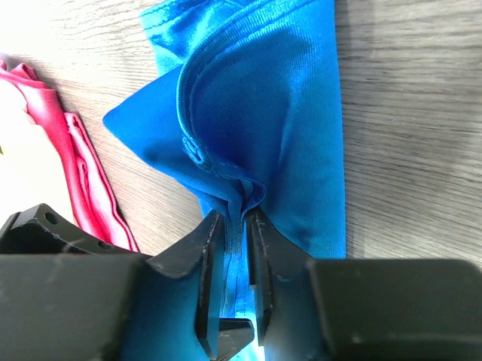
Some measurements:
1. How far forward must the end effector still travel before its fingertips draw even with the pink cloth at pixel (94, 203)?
105 millimeters
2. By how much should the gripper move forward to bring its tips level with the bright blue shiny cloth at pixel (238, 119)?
13 millimeters
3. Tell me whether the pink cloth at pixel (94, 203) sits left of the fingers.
yes
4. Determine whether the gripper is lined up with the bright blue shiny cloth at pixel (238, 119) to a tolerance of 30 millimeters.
no
